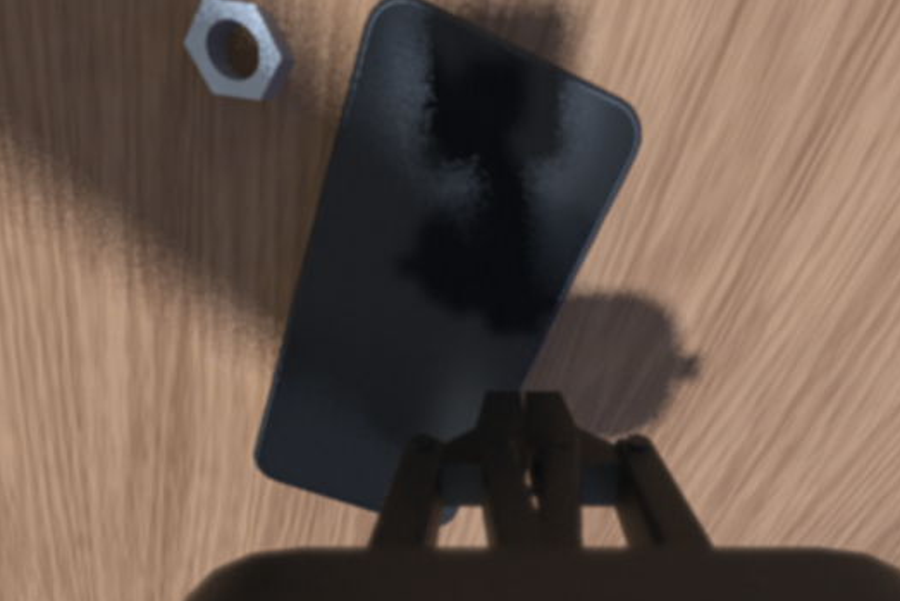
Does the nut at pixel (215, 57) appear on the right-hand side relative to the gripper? no
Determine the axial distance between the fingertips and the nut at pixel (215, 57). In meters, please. approximately 0.030 meters
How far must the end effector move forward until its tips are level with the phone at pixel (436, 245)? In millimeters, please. approximately 29 millimeters
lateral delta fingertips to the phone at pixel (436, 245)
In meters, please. left 0.023 meters
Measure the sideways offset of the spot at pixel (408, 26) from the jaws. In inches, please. left 1.1 inches
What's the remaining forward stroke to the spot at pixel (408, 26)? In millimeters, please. approximately 28 millimeters
